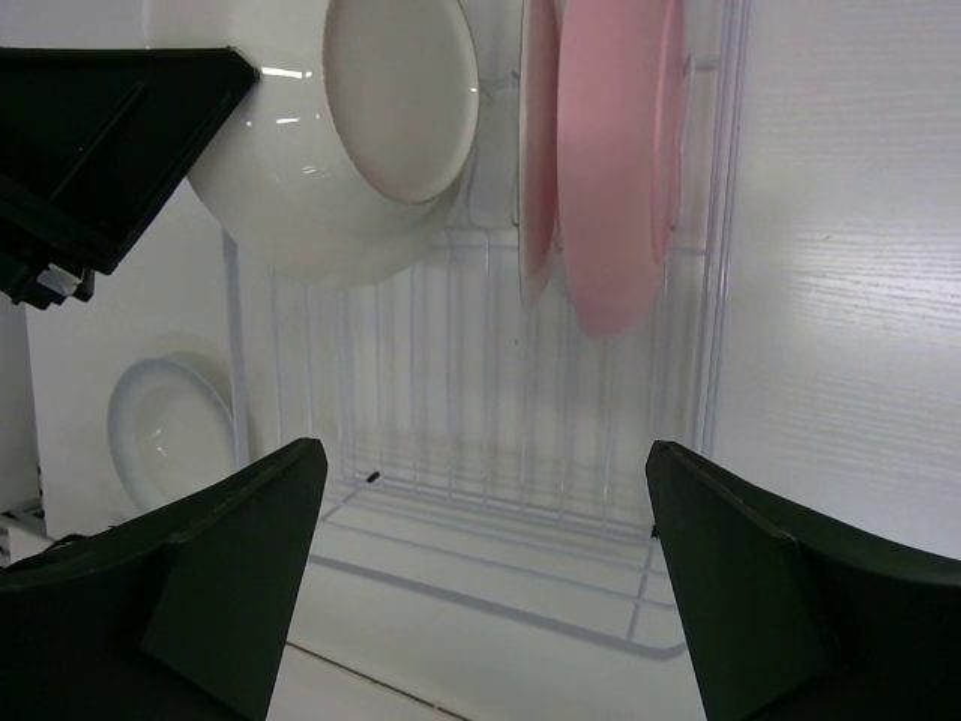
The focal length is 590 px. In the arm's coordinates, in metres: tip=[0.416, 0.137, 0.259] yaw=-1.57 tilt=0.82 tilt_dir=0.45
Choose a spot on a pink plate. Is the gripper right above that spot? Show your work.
Pink plate: at (622, 45)
Spot straight below the gripper: (655, 350)
Gap right in the picture ≈ 0.017 m (measured in the arm's xy plane; from this camera angle, the point appears left of the landing spot)
Gap up in the picture ≈ 0.119 m
Picture right, in the arm's axes = (cos(yaw), sin(yaw)) = (cos(-1.57), sin(-1.57)) = (0.001, -1.000)
Picture up, in the arm's axes = (-sin(yaw), cos(yaw)) = (1.000, 0.001)
Move = gap right × picture right + gap up × picture up = 0.017 × (0.001, -1.000) + 0.119 × (1.000, 0.001) = (0.119, -0.017) m
New position = tip + move = (0.416, 0.137) + (0.119, -0.017) = (0.535, 0.120) m
Length of the move = √(0.119² + (-0.017)²) = 0.120 m
Lined up (within 0.02 m)? 0.120 ≥ 0.02, so no
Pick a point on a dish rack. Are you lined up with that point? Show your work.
Dish rack: at (488, 434)
Spot straight below the gripper: (655, 350)
Gap right in the picture ≈ -0.124 m
Gap up in the picture ≈ -0.070 m
Picture right, in the arm's axes = (cos(yaw), sin(yaw)) = (cos(-1.57), sin(-1.57)) = (0.001, -1.000)
Picture up, in the arm's axes = (-sin(yaw), cos(yaw)) = (1.000, 0.001)
Move = gap right × picture right + gap up × picture up = -0.124 × (0.001, -1.000) + (-0.070) × (1.000, 0.001) = (-0.070, 0.124) m
New position = tip + move = (0.416, 0.137) + (-0.070, 0.124) = (0.346, 0.261) m
Length of the move = √((-0.070)² + 0.124²) = 0.142 m
Lined up (within 0.02 m)? 0.142 ≥ 0.02, so no
